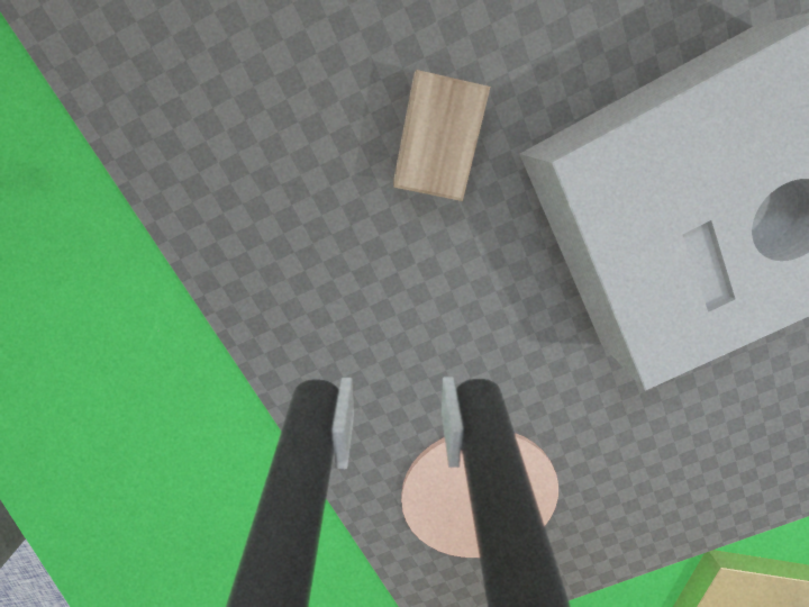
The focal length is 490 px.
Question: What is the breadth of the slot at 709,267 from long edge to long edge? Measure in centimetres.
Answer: 1 cm

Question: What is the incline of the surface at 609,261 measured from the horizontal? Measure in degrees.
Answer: 0 deg

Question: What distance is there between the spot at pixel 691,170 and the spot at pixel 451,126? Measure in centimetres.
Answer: 9 cm

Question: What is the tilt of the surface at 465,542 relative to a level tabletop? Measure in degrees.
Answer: 0 deg

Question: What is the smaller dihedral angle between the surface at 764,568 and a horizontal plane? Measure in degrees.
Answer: 90 deg

